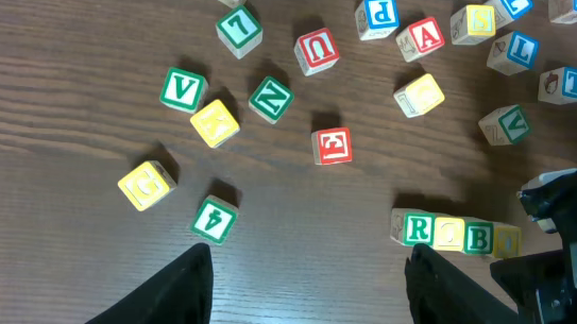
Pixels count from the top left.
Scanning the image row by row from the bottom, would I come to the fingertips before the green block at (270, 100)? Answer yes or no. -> Yes.
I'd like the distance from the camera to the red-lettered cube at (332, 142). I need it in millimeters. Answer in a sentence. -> The red-lettered cube at (332, 142) lies at roughly 305 millimeters from the camera.
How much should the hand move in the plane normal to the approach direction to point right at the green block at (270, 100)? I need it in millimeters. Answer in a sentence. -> It's 32 millimeters left and 27 millimeters down in the gripper's frame.
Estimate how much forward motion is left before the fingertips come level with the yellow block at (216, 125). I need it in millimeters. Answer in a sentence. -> The fingertips would draw level with the yellow block at (216, 125) after a forward move of 195 millimeters.
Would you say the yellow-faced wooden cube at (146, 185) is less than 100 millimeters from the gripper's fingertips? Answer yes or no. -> no
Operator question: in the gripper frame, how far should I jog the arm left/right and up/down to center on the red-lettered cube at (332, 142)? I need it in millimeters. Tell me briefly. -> The gripper should go 22 millimeters right and 63 millimeters down.
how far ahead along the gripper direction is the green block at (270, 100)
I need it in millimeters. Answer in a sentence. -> Ignoring sideways offset, the green block at (270, 100) is ahead of the fingertips along the gripper's axis by 212 millimeters.
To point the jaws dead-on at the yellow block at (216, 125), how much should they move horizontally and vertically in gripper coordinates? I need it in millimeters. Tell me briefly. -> Move 77 millimeters left and 44 millimeters down.
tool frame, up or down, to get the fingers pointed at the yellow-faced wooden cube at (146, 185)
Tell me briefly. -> It's down in the gripper's frame.
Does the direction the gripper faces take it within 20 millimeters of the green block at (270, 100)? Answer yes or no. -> no
